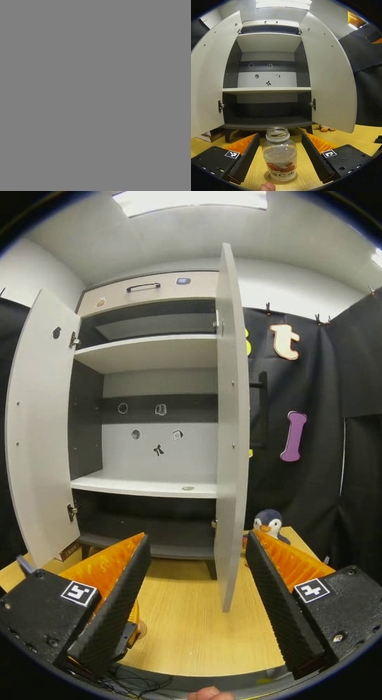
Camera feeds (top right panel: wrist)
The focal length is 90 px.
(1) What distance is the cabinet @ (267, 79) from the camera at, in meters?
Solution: 0.643 meters
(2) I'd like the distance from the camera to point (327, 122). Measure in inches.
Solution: 11.6 inches
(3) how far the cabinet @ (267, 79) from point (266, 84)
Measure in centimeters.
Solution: 4.2 centimeters
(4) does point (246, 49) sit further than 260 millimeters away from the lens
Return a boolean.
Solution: true
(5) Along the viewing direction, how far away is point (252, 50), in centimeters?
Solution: 60.3 centimeters
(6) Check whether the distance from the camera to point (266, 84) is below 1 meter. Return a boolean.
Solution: true
